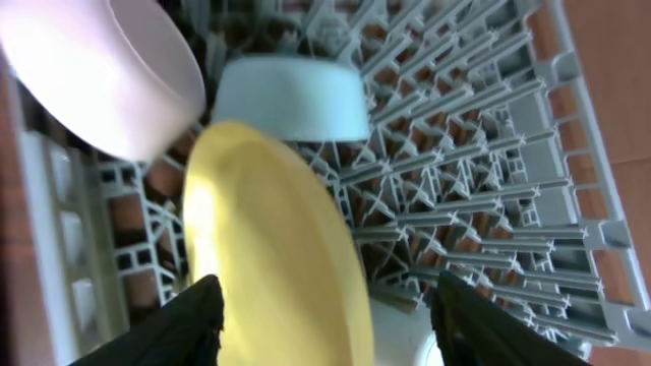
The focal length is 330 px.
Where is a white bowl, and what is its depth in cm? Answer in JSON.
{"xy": [97, 75], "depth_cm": 16.2}
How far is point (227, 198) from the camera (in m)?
0.203
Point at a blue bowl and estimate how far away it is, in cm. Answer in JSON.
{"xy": [290, 101], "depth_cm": 19.9}
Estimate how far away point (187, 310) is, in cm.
7.5
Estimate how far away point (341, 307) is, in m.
0.130
